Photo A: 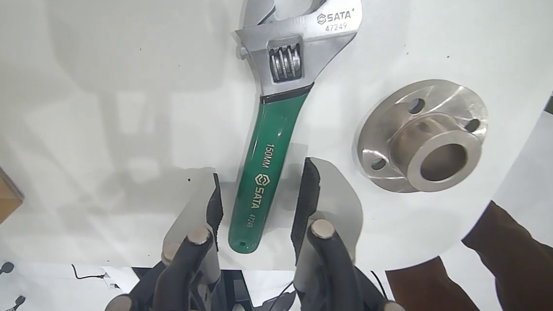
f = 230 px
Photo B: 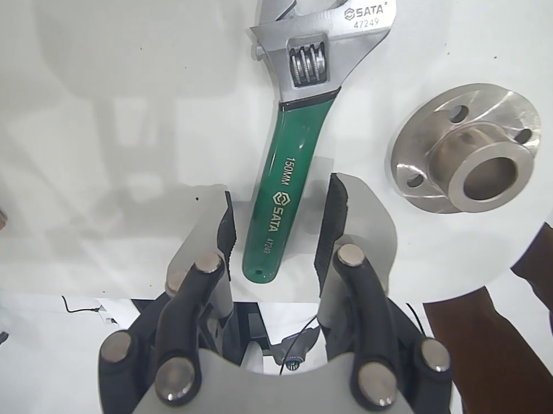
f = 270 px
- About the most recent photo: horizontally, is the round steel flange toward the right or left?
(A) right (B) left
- A
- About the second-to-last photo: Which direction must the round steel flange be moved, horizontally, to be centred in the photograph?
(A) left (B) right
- A
